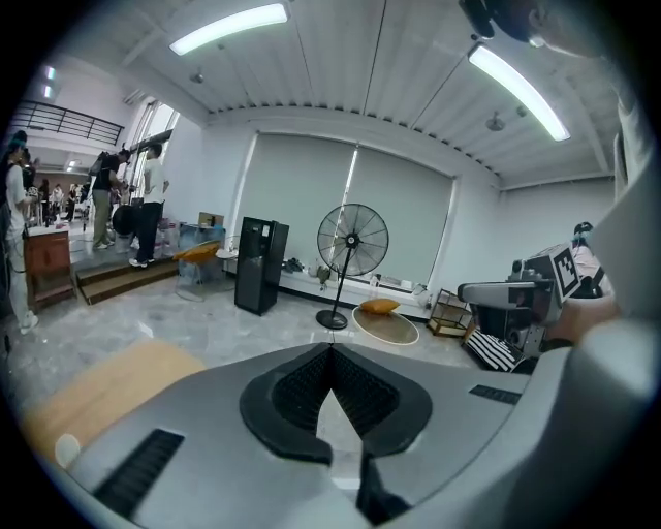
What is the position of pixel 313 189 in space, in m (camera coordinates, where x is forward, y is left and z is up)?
(2.453, 0.302, 1.207)

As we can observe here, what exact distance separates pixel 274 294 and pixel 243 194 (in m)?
1.934

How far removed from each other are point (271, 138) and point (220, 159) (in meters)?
1.028

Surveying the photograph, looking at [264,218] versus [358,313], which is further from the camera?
[264,218]

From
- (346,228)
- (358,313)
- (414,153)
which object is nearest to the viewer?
(358,313)

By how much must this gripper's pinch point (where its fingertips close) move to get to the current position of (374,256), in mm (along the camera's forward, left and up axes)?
(1616, -473, 115)

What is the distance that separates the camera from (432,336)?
2.108m

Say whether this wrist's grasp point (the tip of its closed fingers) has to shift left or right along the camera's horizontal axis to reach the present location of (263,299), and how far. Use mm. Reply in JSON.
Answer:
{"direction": "left", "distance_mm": 808}

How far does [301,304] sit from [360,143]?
2790 millimetres

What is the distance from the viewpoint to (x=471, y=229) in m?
2.250

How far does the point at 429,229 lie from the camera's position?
8.040ft

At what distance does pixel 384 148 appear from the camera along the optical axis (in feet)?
7.192

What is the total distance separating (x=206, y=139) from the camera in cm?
215.8

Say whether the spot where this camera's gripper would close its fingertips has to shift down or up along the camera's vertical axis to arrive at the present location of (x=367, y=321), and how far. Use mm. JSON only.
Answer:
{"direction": "down", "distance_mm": 518}

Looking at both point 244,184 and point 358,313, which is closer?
point 358,313

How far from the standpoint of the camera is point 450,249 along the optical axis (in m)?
2.339

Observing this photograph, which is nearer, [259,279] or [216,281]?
[259,279]

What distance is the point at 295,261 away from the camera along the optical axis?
248.8 centimetres

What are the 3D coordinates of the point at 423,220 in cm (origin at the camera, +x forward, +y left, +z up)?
(242.9, -159.1, 71.9)

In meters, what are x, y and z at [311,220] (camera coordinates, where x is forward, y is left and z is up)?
(2.538, 0.336, 0.692)

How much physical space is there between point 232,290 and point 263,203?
5.110 feet

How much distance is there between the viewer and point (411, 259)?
256.6 cm

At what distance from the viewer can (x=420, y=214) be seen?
2.415m

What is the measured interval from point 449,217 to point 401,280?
144.6cm

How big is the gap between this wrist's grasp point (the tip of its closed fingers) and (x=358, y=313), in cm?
147.1

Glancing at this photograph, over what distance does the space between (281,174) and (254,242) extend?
5.051 ft

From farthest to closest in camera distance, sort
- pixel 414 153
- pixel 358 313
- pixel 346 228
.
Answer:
1. pixel 414 153
2. pixel 346 228
3. pixel 358 313
